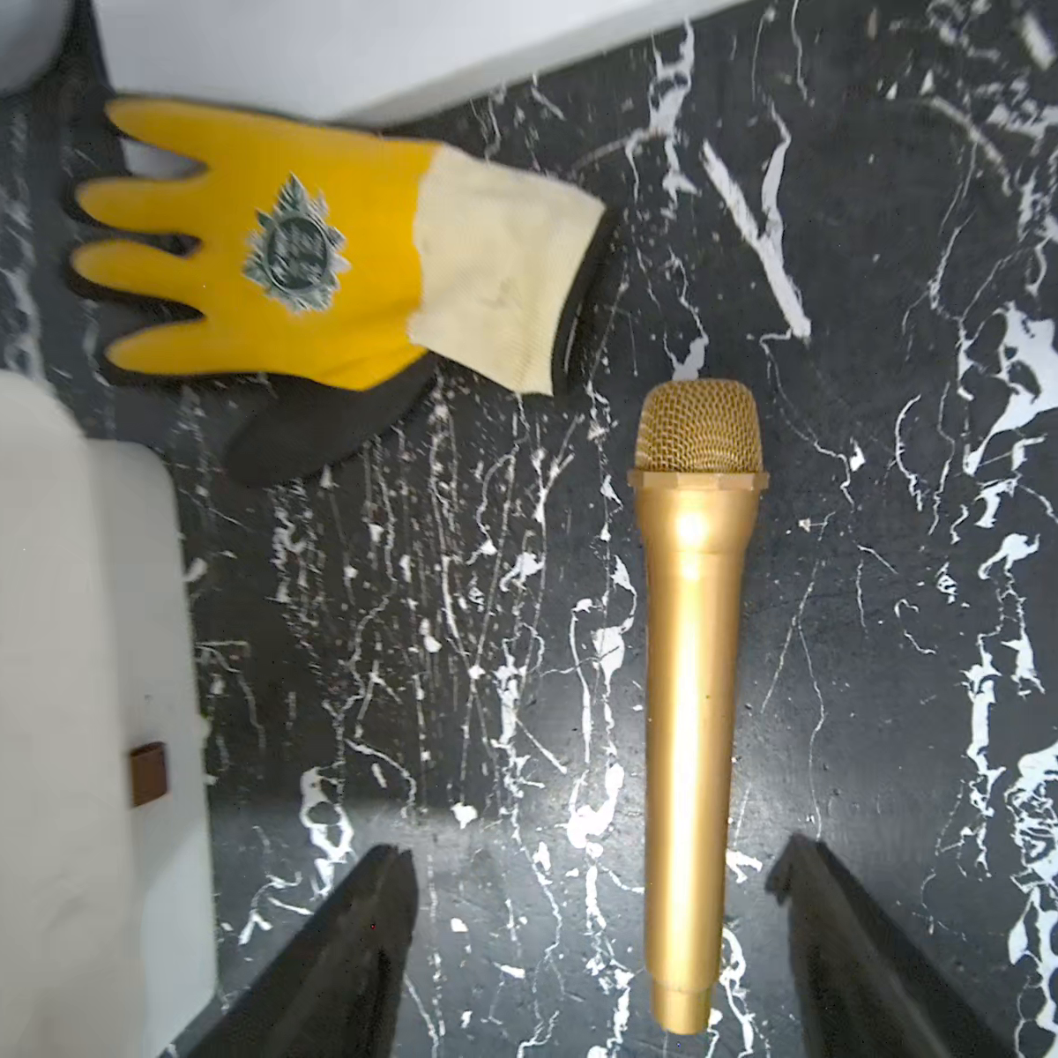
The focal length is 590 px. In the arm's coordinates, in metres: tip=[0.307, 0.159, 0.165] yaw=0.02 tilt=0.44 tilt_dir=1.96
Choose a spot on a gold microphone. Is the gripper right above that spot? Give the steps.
Gold microphone: at (692, 685)
Where the gripper would land: (659, 669)
Offset right in the image ≈ 0.012 m
Offset up in the image ≈ -0.004 m
Image right, in the arm's axes = (cos(yaw), sin(yaw)) = (cos(0.02), sin(0.02)) = (1.000, 0.020)
Image up, in the arm's axes = (-sin(yaw), cos(yaw)) = (-0.020, 1.000)
Move = offset right × image right + offset up × image up = 0.012 × (1.000, 0.020) + (-0.004) × (-0.020, 1.000) = (0.012, -0.004) m
Target = tip + move = (0.307, 0.159) + (0.012, -0.004) = (0.319, 0.155) m
Distance to move = √(0.012² + (-0.004)²) = 0.013 m
Lined up (within 0.02 m)? 0.013 < 0.02, so yes
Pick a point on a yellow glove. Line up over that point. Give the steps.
Yellow glove: at (290, 265)
Where the gripper would land: (659, 669)
Offset right in the image ≈ -0.149 m
Offset up in the image ≈ 0.143 m
Image right, in the arm's axes = (cos(yaw), sin(yaw)) = (cos(0.02), sin(0.02)) = (1.000, 0.020)
Image up, in the arm's axes = (-sin(yaw), cos(yaw)) = (-0.020, 1.000)
Move = offset right × image right + offset up × image up = -0.149 × (1.000, 0.020) + 0.143 × (-0.020, 1.000) = (-0.152, 0.140) m
Target = tip + move = (0.307, 0.159) + (-0.152, 0.140) = (0.155, 0.299) m
Distance to move = √((-0.152)² + 0.140²) = 0.207 m
Lined up to begin with (within 0.02 m)? 0.207 ≥ 0.02, so no
